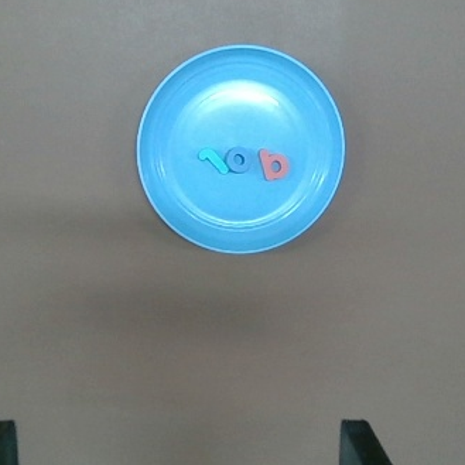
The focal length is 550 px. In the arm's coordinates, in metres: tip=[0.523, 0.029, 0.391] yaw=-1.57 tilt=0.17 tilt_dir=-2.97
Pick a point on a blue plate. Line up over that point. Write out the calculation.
Blue plate: at (184, 198)
Where the gripper would land: (192, 188)
Gap right in the picture: about -0.008 m
Gap up in the picture: about -0.010 m
Picture right, in the arm's axes = (cos(yaw), sin(yaw)) = (cos(-1.57), sin(-1.57)) = (0.001, -1.000)
Picture up, in the arm's axes = (-sin(yaw), cos(yaw)) = (1.000, 0.001)
Move = gap right * picture right + gap up * picture up = -0.008 * (0.001, -1.000) + (-0.010) * (1.000, 0.001) = (-0.010, 0.008) m
Target = tip + move = (0.523, 0.029) + (-0.010, 0.008) = (0.513, 0.037) m
Length of the move = sqrt((-0.010)^2 + 0.008^2) = 0.013 m
Lined up before moving (within 0.02 m)? 0.013 < 0.02, so yes
